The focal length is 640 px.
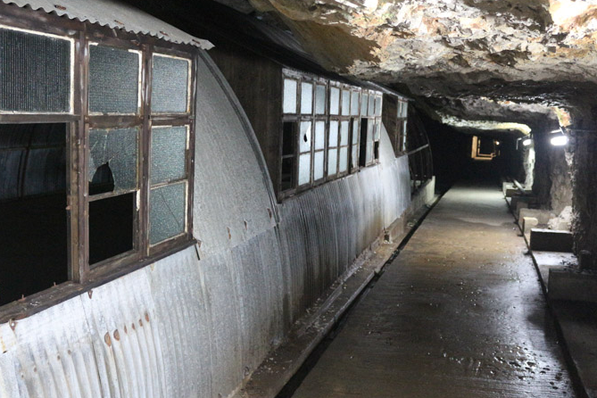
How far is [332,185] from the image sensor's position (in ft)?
33.5

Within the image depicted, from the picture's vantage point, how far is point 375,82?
1303cm

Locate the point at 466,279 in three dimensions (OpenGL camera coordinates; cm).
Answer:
(279, -135, -1078)

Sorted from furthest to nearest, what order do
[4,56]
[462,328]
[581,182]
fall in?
[581,182] > [462,328] > [4,56]

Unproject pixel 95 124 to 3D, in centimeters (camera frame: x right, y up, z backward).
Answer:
(-123, 45, -385)

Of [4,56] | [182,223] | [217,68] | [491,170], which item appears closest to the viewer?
[4,56]

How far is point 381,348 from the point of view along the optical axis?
298 inches

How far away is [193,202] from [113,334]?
4.94 feet

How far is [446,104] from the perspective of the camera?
60.6ft

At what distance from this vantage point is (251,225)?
6.51 metres

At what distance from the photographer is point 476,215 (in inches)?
705

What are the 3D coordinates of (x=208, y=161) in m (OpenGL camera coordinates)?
(-0.82, 0.34, -5.82)

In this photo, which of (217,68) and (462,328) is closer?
(217,68)

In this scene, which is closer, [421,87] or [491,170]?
[421,87]

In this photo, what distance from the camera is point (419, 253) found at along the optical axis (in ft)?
41.7

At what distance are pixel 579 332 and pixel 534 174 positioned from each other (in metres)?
12.2

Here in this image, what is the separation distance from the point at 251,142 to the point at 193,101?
2006 millimetres

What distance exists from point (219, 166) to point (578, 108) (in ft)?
22.6

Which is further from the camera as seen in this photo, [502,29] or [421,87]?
[421,87]

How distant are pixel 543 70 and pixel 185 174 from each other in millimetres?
4399

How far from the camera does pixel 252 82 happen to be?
739 centimetres

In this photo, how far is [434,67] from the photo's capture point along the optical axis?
7.66 metres

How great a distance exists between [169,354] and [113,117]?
180cm
